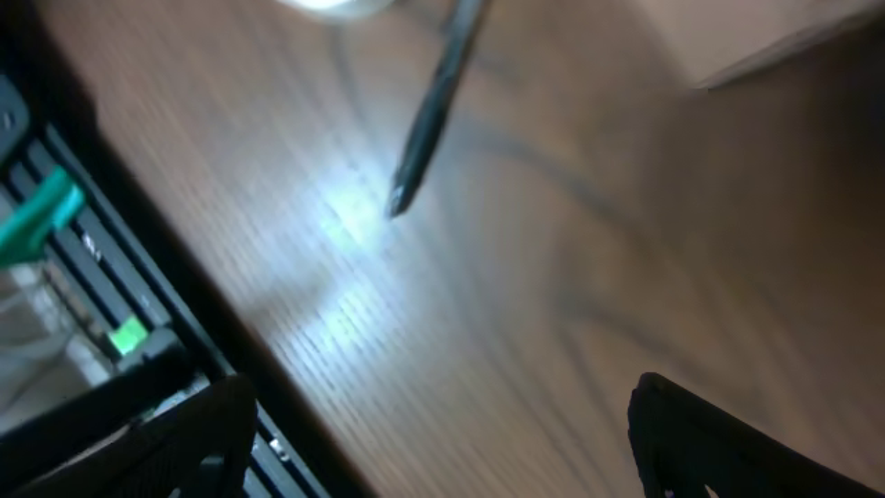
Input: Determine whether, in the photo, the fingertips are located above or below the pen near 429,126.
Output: Below
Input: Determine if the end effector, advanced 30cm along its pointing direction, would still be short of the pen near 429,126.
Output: No
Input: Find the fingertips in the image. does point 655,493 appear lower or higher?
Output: Lower
